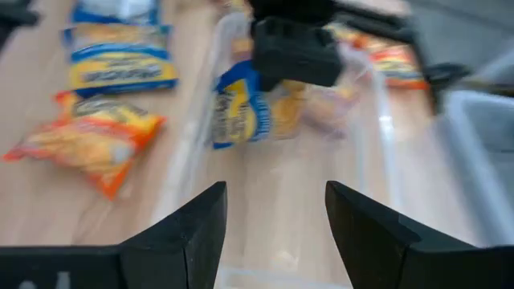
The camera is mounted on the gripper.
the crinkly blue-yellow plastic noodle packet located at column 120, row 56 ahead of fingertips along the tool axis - 10.9 inches.
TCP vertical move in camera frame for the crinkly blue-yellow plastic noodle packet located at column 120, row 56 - Up.
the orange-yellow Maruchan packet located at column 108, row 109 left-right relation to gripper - Left.
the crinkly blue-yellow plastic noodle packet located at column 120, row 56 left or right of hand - Left.
